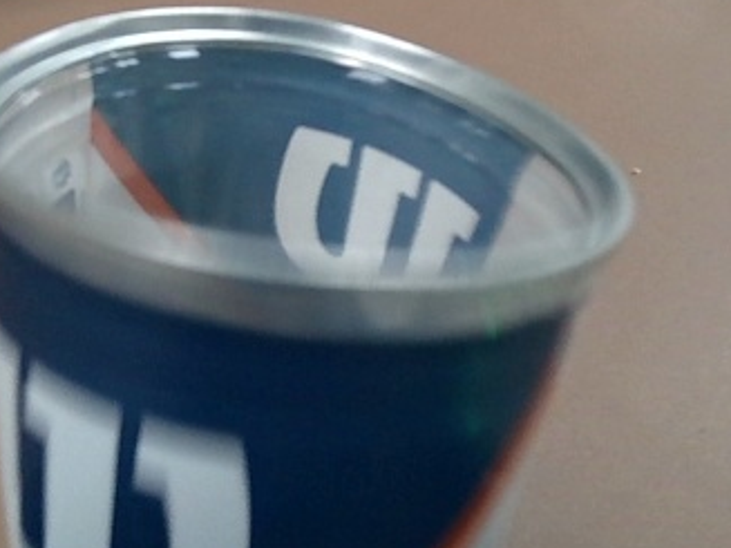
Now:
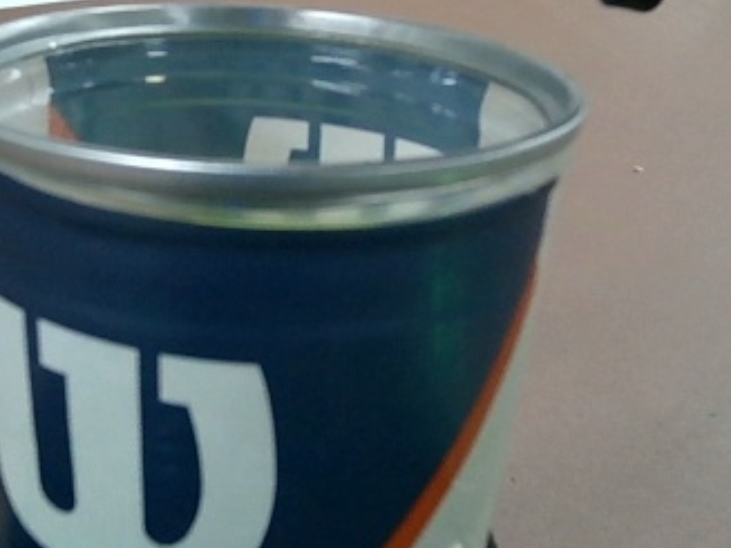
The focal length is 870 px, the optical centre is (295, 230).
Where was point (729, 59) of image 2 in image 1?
[728, 52]
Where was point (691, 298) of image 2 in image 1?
[684, 309]
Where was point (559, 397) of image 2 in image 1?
[556, 411]
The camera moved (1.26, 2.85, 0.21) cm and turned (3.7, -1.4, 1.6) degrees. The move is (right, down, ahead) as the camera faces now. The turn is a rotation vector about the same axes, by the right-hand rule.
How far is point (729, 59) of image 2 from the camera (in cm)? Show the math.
In image 1: (728, 52)
Lens distortion: small
Corrected for the turn = (728, 52) rotated by (-3.7, 1.4, -1.6) degrees = (745, 96)
Shift in y = 96 − 59 = 37 px
Pixels from centre = 96 − 230 = -134 px
Depth = (focal length × move down − pixels from centre × move ahead) / shift = (870 × 2.85 − (-134) × 0.21) / 37 = (2479.5 − (-28.14)) / 37 = 2507.64 / 37 = 67.8 cm
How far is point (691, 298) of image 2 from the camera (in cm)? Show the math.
In image 1: (684, 309)
Lens distortion: small
Corrected for the turn = (684, 309) rotated by (-3.7, 1.4, -1.6) degrees = (716, 356)
Shift in y = 356 − 298 = 58 px
Pixels from centre = 356 − 230 = 126 px
Depth = (focal length × move down − pixels from centre × move ahead) / shift = (870 × 2.85 − 126 × 0.21) / 58 = (2479.5 − 26.46) / 58 = 2453.04 / 58 = 42.3 cm
